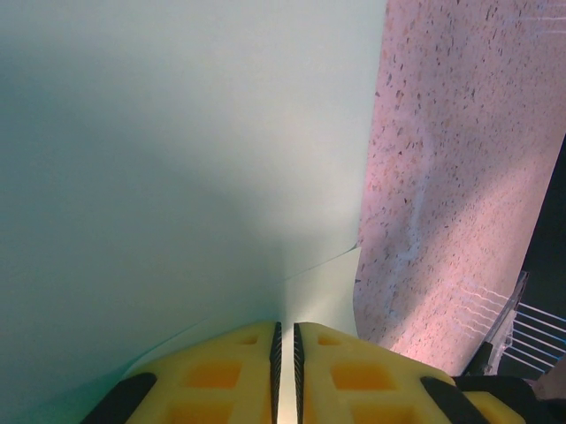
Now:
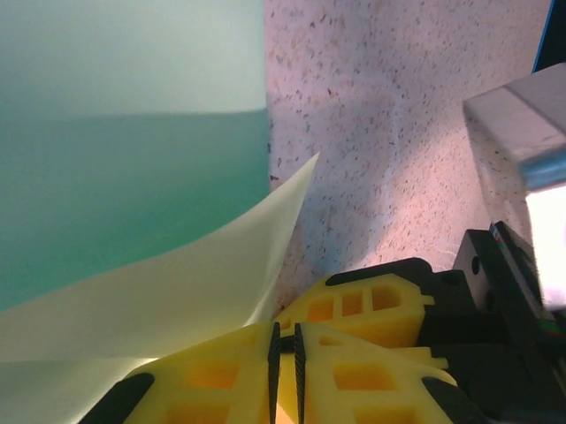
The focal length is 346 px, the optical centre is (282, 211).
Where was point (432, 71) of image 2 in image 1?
[484, 157]
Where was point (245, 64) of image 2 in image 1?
[350, 199]
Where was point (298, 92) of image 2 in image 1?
[383, 208]
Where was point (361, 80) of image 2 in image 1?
[429, 184]
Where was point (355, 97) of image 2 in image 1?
[423, 198]
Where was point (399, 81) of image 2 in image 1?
[457, 174]
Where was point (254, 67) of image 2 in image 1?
[356, 199]
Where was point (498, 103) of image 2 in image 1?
moved
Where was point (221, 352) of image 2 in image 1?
on the gripper
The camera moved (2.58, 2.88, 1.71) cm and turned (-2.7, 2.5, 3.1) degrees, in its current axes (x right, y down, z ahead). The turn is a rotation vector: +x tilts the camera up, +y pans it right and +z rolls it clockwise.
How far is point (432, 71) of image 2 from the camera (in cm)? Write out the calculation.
Match in image 1: (484, 157)
Lens distortion: small
With the camera's turn undone = (484, 157) rotated by (2.7, -2.5, -3.1) degrees = (462, 131)
Parallax in y = 131 - 71 = 60 px
Pixels from centre = 131 - 211 = -80 px
Depth = (focal length * move down - pixels from centre * move ahead) / parallax = (346 * 2.88 - (-80) * 1.71) / 60 = (996.48 - (-136.8)) / 60 = 1133.28 / 60 = 18.9 cm
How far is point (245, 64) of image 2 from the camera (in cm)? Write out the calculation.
Match in image 1: (350, 199)
Lens distortion: small
With the camera's turn undone = (350, 199) rotated by (2.7, -2.5, -3.1) degrees = (333, 180)
Parallax in y = 180 - 64 = 116 px
Pixels from centre = 180 - 211 = -31 px
Depth = (focal length * move down - pixels from centre * move ahead) / parallax = (346 * 2.88 - (-31) * 1.71) / 116 = (996.48 - (-53.01)) / 116 = 1049.49 / 116 = 9.0 cm
